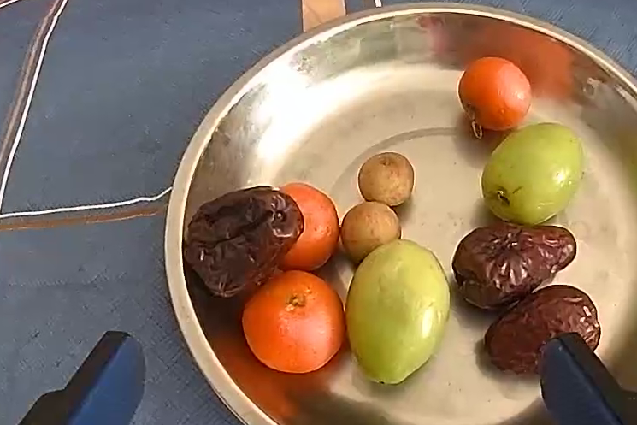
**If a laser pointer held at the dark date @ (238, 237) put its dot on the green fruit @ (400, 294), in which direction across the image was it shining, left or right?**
right

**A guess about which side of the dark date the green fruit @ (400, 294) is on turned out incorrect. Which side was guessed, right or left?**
left

